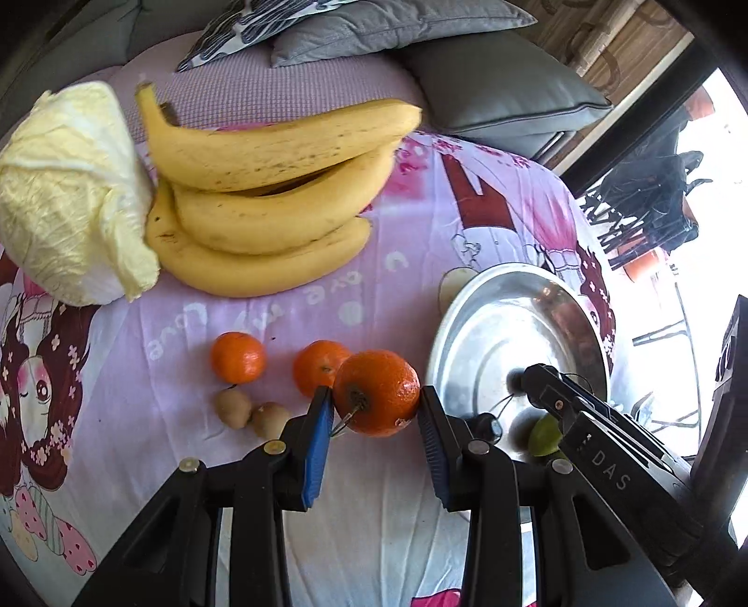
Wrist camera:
Question: Would the tangerine seen at (375, 382) make it through a 0.09 metres-wide passage? Answer yes or no.
Answer: Yes

Question: Report the depth value at the tangerine seen at (375, 382). Answer in meters.
Answer: Roughly 0.117 metres

